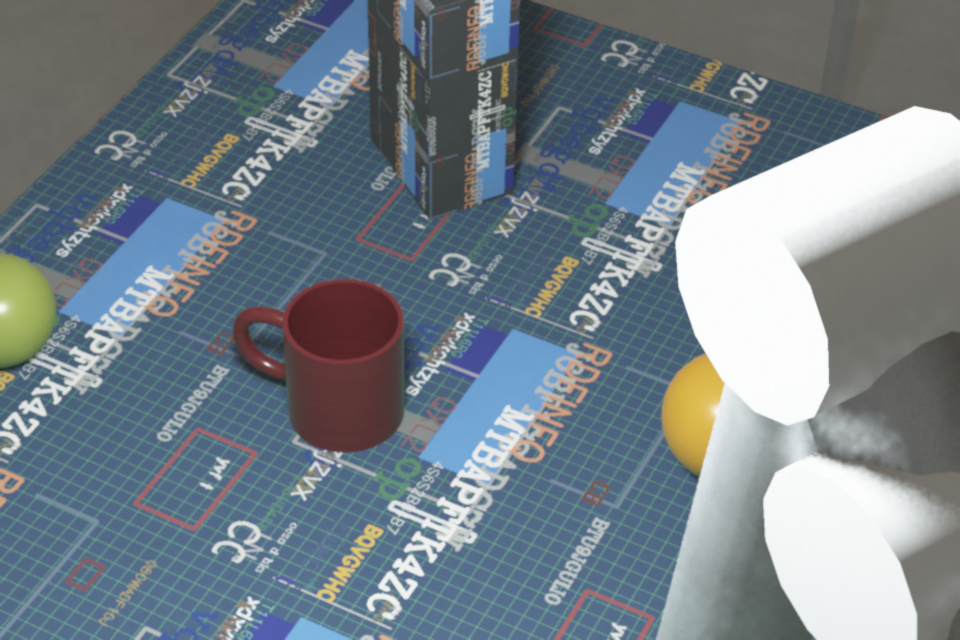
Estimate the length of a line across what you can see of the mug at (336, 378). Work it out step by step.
True size ≈ 10.1 cm
Edges: (304, 289), (362, 450)
Apparent size = √((362 − 304)² + (450 − 289)²) = 171 px
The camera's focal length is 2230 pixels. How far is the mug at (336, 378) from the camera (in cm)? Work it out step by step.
Distance = focal length × true size / apparent size = 2230 × 10.1 / 171 = 131.7 cm
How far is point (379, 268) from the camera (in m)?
1.431
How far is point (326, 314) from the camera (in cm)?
132.8
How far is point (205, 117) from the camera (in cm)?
153.6
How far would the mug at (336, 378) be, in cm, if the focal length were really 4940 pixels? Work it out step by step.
Distance = focal length × true size / apparent size = 4940 × 10.1 / 171 = 291.8 cm
